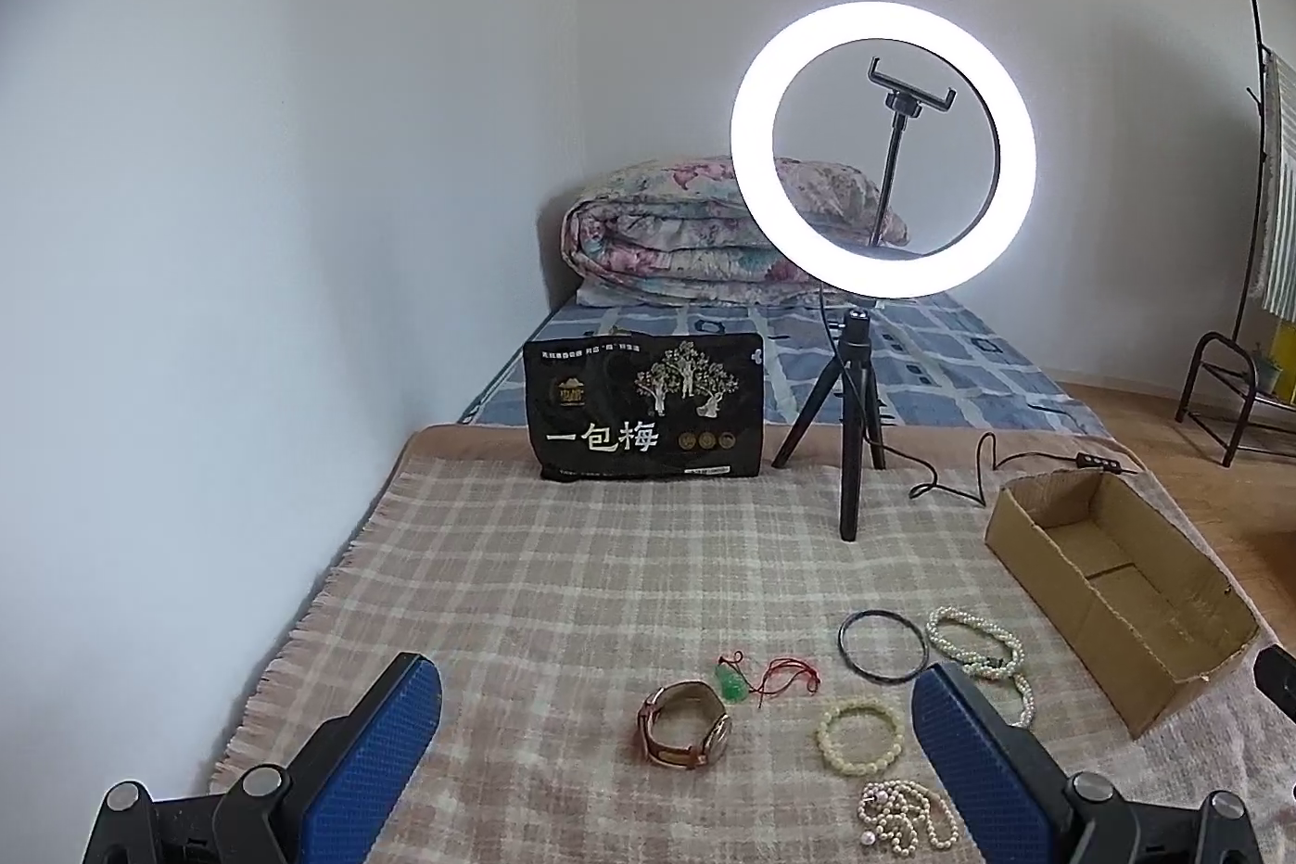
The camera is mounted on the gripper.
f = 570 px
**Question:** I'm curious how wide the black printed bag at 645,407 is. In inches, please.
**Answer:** 5.7in

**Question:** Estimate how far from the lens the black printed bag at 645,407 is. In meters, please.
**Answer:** 0.555m

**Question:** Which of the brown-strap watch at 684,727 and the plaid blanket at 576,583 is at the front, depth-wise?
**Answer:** The brown-strap watch

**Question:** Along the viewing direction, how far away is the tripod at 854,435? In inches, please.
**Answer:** 19.6in

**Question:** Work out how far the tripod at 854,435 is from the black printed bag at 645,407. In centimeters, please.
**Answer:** 20.2cm

